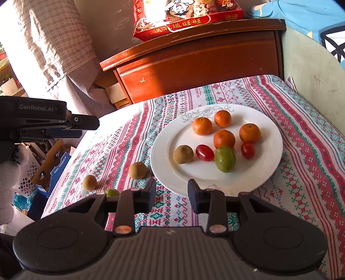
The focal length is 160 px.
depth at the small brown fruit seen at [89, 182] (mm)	252
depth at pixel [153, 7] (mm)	411
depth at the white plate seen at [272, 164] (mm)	171
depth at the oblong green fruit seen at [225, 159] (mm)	187
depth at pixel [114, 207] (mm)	87
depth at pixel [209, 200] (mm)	92
